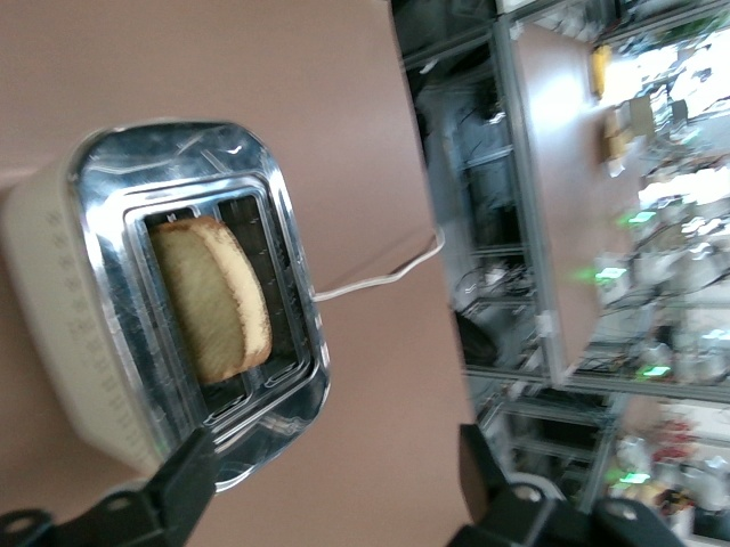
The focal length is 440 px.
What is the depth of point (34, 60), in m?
0.37
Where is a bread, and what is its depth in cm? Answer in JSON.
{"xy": [209, 276], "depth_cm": 26.2}
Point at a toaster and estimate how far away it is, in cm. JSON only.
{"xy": [80, 221], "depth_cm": 23.8}
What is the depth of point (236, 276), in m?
0.26
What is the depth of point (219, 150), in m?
0.30
